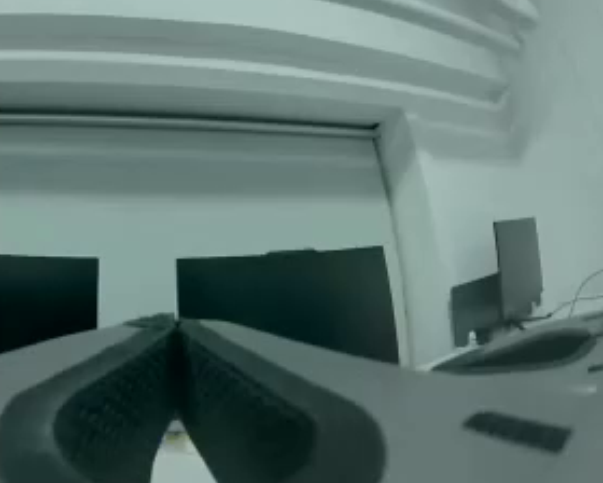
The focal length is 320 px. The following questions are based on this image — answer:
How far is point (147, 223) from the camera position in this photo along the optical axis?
1.04 metres

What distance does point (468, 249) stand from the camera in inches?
61.38

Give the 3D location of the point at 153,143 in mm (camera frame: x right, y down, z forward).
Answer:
(-535, -360, 1084)

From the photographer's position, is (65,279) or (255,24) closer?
(65,279)

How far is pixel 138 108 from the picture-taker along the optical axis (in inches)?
39.85

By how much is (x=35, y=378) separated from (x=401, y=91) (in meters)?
1.72

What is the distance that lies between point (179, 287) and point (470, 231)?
1411 mm

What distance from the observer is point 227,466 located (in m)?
0.09

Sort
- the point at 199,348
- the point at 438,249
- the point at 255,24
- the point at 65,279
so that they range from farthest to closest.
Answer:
the point at 438,249 → the point at 255,24 → the point at 65,279 → the point at 199,348

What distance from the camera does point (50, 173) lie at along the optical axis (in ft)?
2.88

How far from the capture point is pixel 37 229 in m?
0.84

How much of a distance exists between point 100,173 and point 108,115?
0.23m

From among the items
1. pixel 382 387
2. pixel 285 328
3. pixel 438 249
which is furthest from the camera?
pixel 438 249

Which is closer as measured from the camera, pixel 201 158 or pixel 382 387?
pixel 382 387

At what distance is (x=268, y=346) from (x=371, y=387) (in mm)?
32

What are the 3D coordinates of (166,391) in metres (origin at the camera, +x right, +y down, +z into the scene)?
(-0.042, 0.053, 0.104)

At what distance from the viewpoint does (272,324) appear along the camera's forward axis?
2.362 feet

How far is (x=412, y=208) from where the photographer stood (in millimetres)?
1519

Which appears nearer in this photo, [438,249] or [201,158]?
[201,158]

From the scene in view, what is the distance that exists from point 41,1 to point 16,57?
220 mm

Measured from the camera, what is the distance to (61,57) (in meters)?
0.76

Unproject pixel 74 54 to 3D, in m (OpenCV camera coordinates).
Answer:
(-0.728, -0.621, 0.781)

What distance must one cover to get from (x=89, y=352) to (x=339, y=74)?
150.5 cm
